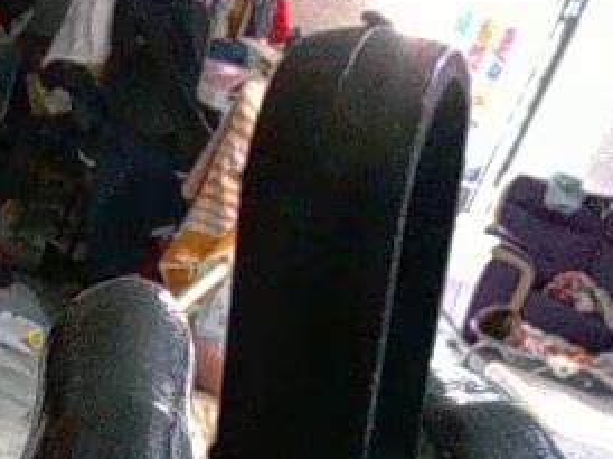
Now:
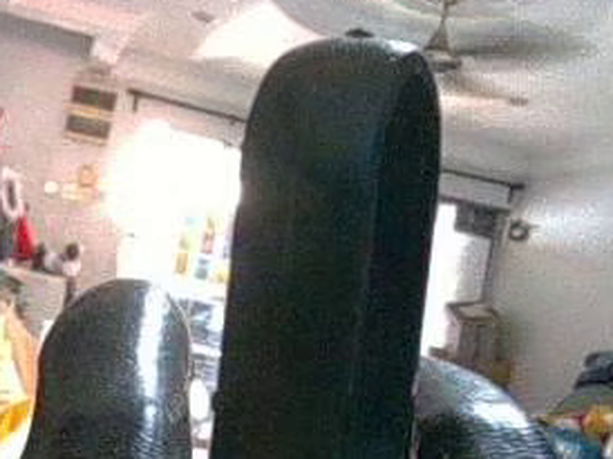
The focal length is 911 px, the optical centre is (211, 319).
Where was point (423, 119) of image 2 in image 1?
on the gripper
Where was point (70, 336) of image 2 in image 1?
on the gripper
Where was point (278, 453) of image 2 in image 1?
on the gripper
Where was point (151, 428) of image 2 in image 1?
on the gripper
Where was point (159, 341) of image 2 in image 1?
moved
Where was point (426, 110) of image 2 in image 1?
on the gripper
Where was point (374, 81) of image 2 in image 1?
on the gripper
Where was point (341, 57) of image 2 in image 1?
on the gripper
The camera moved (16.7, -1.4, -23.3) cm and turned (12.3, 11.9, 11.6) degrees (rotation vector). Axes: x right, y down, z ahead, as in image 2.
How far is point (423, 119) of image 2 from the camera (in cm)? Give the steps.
Match in image 1: it moves with the camera, so can't triangulate
Depth by eye: about 6.9 cm
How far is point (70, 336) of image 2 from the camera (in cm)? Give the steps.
Match in image 1: it moves with the camera, so can't triangulate
Depth by eye: about 8.8 cm
